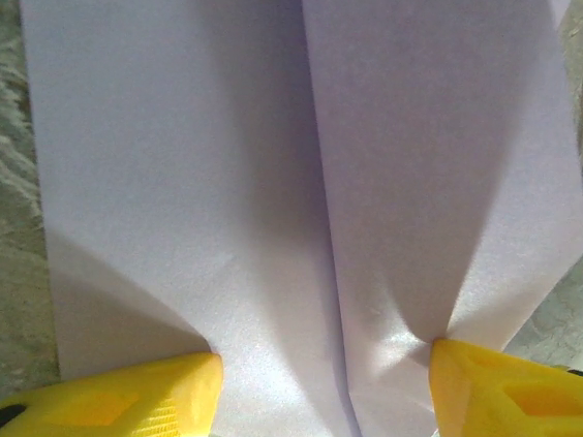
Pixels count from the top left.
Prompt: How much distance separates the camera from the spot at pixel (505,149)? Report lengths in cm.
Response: 8.6 centimetres

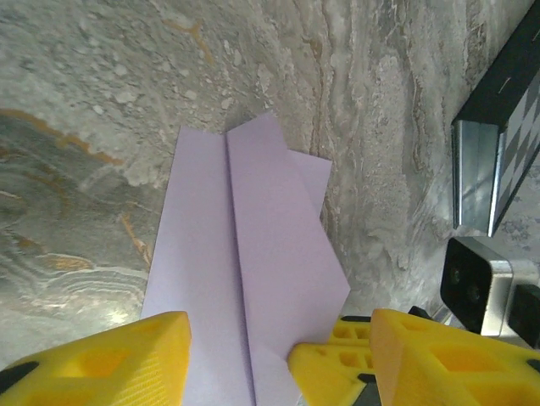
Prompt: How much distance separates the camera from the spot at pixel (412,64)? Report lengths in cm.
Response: 21.7 centimetres

